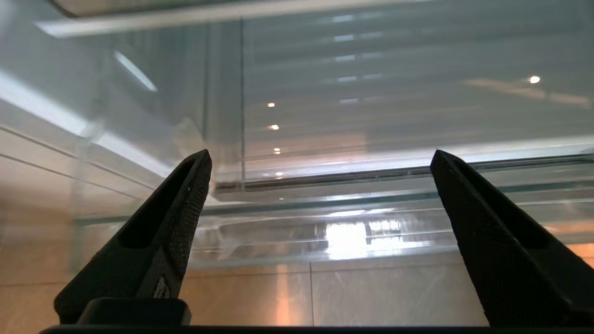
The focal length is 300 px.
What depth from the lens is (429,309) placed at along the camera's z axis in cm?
96.7

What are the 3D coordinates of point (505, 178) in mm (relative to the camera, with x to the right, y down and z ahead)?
(216, 14, 315)

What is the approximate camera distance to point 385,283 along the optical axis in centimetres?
100.3

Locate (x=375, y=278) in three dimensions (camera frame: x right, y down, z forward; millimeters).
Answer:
(258, 375, 1010)

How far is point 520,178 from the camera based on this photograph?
1.025 feet

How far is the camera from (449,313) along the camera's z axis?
958 millimetres

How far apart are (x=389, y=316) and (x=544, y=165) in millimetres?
826

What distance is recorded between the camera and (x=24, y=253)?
1078mm

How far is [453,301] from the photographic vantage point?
966 millimetres

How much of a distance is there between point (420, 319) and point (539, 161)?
82.8cm

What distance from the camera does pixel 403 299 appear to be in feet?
3.23

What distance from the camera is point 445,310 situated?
0.96 metres

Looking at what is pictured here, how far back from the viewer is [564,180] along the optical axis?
1.011 feet

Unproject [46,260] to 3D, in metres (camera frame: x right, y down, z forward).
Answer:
(-0.905, 0.341, 1.081)

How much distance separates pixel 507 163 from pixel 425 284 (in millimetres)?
813

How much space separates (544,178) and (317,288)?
839mm
